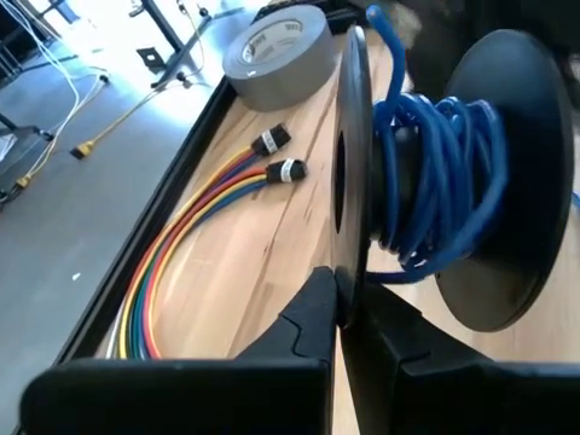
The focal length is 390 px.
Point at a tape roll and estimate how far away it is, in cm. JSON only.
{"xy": [279, 62], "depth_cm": 42.8}
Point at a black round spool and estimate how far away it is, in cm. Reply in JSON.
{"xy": [508, 73], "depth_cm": 9.6}
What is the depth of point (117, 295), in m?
0.379
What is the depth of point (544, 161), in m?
0.083
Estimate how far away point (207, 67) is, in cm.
254.6
